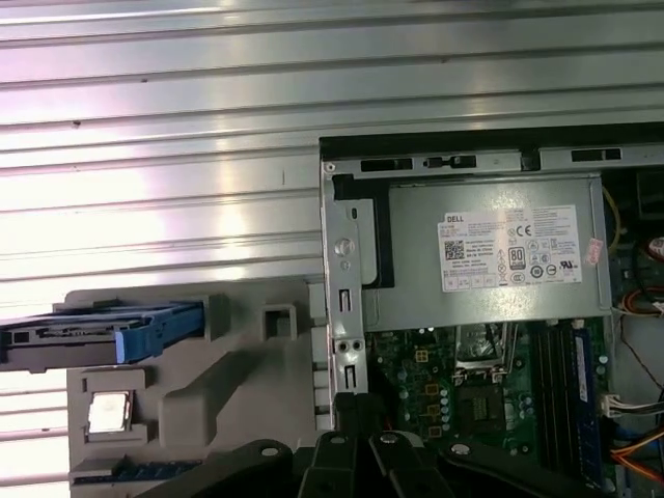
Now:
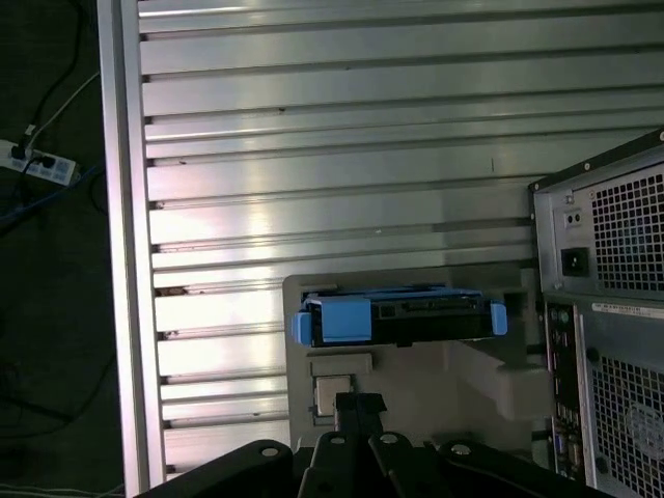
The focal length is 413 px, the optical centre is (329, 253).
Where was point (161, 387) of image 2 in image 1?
out of view
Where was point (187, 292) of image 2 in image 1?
out of view
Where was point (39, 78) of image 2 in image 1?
out of view
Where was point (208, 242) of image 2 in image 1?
[0, 255]
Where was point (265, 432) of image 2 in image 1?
[52, 447]
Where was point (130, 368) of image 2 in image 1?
out of view
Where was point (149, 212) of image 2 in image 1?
out of view
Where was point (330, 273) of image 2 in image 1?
[118, 287]
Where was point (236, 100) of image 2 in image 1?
[32, 113]
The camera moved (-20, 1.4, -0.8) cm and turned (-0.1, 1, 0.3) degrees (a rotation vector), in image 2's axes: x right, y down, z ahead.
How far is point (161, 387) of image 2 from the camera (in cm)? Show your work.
Same point in image 1: out of view, so can't triangulate
Estimated depth ≈ 37.2 cm
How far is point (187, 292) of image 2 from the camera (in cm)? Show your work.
Same point in image 1: out of view, so can't triangulate
Estimated depth ≈ 38.1 cm
